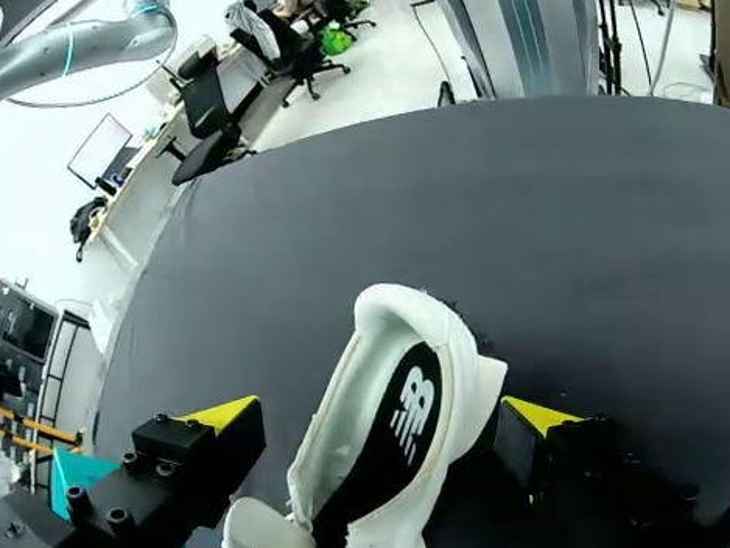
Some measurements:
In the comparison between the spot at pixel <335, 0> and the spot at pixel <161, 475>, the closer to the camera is the spot at pixel <161, 475>.
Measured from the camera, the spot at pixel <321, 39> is 2.6 meters away.
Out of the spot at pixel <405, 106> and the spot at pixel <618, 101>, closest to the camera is the spot at pixel <618, 101>.
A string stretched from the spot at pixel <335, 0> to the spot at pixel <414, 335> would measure 3.8 meters.
